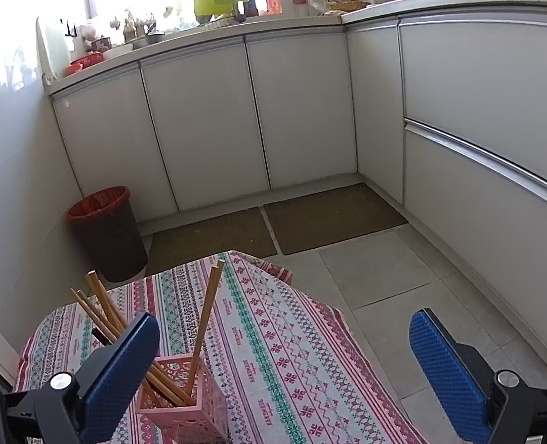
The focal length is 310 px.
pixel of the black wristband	not in this picture
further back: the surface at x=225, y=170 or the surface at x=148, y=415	surface at x=225, y=170
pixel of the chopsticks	x=204, y=324
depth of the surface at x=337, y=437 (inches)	11.9
